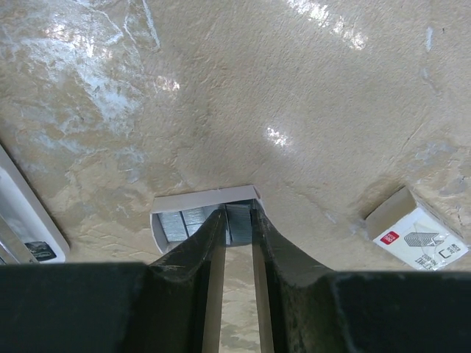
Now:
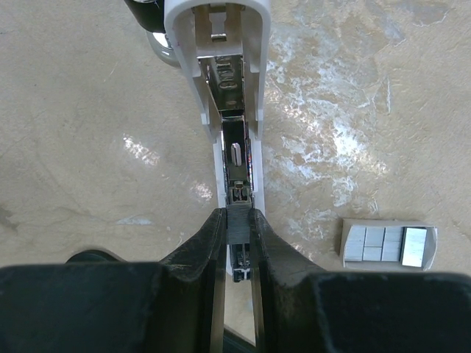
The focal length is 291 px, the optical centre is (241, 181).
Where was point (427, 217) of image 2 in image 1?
[251, 181]
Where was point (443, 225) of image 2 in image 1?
[273, 187]
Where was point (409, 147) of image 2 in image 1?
[205, 96]
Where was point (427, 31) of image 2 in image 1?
out of view
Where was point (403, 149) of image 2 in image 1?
[197, 100]
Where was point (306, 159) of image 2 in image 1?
[64, 130]
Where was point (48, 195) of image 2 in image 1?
out of view
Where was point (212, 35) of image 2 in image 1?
out of view
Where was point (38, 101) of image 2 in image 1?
out of view
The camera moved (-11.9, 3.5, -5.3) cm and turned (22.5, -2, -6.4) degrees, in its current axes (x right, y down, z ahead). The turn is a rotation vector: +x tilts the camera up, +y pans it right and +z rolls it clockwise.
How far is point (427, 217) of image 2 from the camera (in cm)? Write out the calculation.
Same point in image 1: (251, 181)
Lens distortion: small
With the camera's turn undone = (251, 181) rotated by (-22.5, 2, 6.4) degrees = (256, 303)
Disparity in x = 256 - 427 = -171 px
Pixels from centre = 256 - 241 = 15 px
Depth = (focal length × move right - pixels from centre × move ahead) / disparity = (291 × (-11.9) - 15 × (-5.3)) / (-171) = (-3462.9 - (-79.5)) / (-171) = -3383.4 / (-171) = 19.8 cm
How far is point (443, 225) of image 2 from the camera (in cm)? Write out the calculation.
Same point in image 1: (273, 187)
Lens distortion: small
With the camera's turn undone = (273, 187) rotated by (-22.5, 2, 6.4) degrees = (279, 313)
Disparity in x = 279 - 443 = -164 px
Pixels from centre = 279 - 241 = 38 px
Depth = (focal length × move right - pixels from centre × move ahead) / disparity = (291 × (-11.9) - 38 × (-5.3)) / (-164) = (-3462.9 - (-201.4)) / (-164) = -3261.5 / (-164) = 19.9 cm
